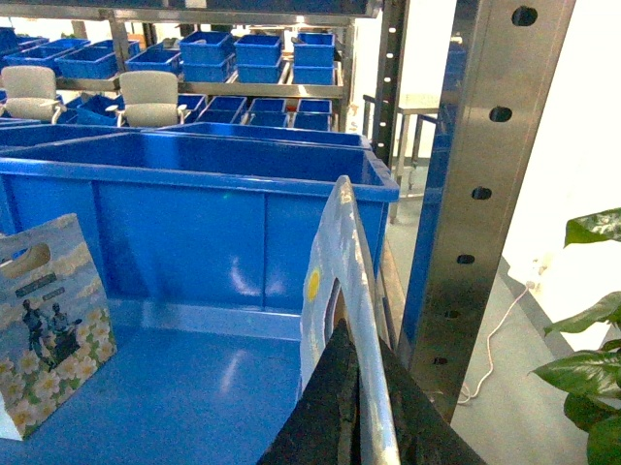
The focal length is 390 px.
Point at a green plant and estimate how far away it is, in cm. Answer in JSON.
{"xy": [587, 375], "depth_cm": 94.9}
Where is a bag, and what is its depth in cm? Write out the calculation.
Location: (56, 339)
Edges: (58, 218), (58, 407)
Span in pixels = 407 - 218 = 189 px
Real span: about 16.6 cm
Distance = focal length * real span / span in pixels = 390 * 16.6 / 189 = 34.3 cm
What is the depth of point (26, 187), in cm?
41.3
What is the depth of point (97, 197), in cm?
41.0
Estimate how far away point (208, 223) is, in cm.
41.5
